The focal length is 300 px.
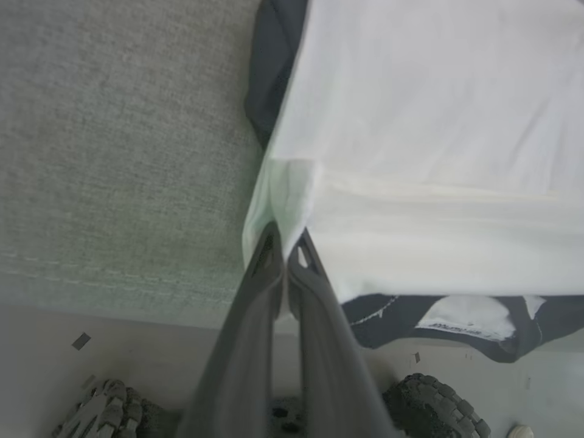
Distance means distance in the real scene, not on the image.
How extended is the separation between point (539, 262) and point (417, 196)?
119 mm

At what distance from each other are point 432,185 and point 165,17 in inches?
5.78

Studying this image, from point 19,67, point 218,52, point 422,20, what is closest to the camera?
point 19,67

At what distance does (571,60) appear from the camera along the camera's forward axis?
185 millimetres

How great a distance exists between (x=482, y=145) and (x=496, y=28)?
0.063 meters

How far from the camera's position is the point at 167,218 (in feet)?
0.368

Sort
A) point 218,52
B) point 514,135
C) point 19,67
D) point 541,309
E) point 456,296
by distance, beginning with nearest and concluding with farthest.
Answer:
point 19,67
point 218,52
point 514,135
point 456,296
point 541,309

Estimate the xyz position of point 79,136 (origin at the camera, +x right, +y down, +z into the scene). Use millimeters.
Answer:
(-70, -27, 92)

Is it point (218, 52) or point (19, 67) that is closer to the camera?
point (19, 67)

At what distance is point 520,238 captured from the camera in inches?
7.66

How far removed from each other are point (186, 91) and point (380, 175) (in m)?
0.098

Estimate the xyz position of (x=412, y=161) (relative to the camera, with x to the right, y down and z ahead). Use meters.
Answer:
(0.062, -0.030, 0.159)

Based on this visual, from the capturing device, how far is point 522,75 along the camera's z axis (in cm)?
17.2

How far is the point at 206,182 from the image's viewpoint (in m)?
0.118

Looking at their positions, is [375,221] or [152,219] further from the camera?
[375,221]

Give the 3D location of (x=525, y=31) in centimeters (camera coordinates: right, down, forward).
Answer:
(13.4, -10.7, 16.9)

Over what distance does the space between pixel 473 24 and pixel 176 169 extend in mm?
169

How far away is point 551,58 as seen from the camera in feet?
0.589

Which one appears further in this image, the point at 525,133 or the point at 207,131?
the point at 525,133

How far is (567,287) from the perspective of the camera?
226mm

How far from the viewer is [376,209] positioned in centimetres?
15.3

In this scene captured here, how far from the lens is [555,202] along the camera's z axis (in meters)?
0.197

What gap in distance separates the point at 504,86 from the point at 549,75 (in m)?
0.041
